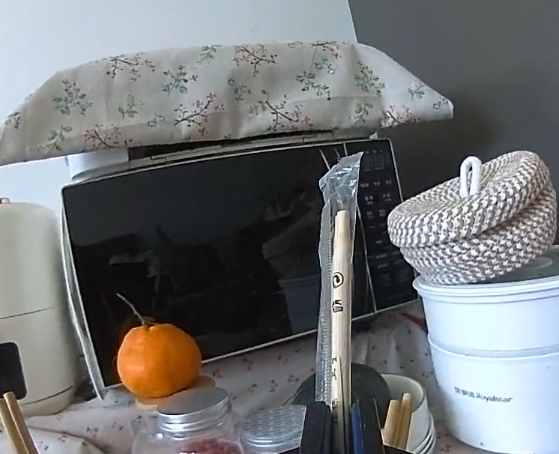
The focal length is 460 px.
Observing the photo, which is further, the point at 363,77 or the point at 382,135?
the point at 382,135

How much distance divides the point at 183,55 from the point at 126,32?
0.439 meters

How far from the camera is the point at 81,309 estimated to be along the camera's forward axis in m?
0.496

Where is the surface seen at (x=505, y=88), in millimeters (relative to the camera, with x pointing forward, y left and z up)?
(629, -336, 226)

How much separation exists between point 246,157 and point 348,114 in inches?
5.81

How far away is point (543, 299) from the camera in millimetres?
331

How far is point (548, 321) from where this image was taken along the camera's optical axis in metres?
0.332

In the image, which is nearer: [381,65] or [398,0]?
[381,65]

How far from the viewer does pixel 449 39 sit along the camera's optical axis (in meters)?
0.721

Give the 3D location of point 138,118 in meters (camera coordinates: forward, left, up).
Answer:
(0.508, 0.164, 0.127)

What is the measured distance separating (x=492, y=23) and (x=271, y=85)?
0.367 m

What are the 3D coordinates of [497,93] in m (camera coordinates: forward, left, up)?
(0.645, -0.329, 0.220)

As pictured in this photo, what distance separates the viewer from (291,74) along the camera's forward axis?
586mm

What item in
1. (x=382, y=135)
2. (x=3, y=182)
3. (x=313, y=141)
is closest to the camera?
(x=313, y=141)

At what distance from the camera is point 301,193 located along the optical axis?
1.960 ft

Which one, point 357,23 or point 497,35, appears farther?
point 357,23

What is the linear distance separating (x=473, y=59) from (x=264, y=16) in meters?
0.490

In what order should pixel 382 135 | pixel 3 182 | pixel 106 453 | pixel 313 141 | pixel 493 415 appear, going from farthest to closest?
pixel 382 135 > pixel 3 182 > pixel 313 141 > pixel 106 453 > pixel 493 415

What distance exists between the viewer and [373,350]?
65.5 cm

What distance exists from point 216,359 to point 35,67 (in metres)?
0.707

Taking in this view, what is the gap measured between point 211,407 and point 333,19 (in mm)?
940

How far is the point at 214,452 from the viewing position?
0.310 m

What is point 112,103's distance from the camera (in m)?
0.501
